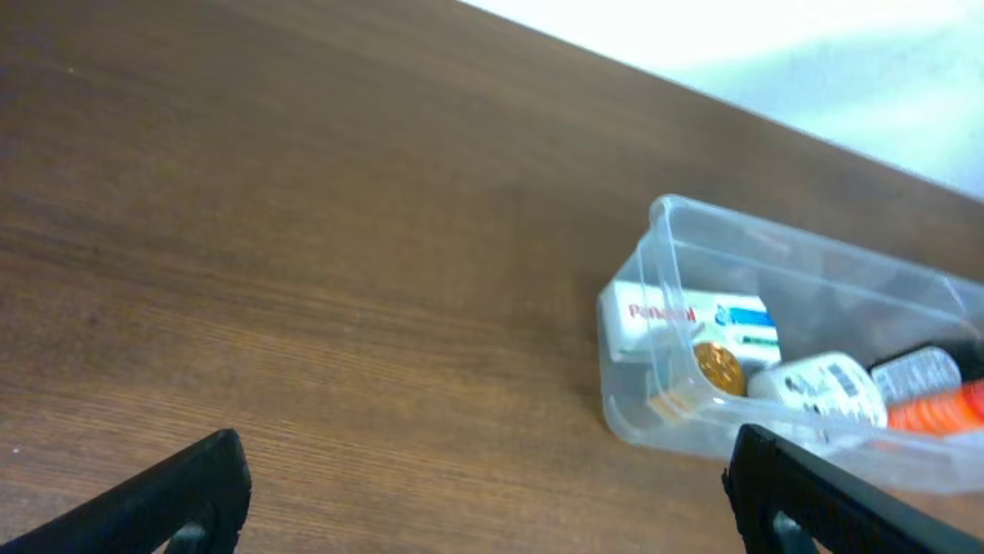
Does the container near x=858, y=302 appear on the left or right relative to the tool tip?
right
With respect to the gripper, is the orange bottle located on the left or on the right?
right
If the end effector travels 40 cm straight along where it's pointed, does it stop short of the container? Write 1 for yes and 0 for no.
0
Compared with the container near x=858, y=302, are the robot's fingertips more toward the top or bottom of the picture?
bottom
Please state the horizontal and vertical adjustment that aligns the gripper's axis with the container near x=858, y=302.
right: 28 cm; down: 11 cm
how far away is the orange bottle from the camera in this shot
roughly 33 cm
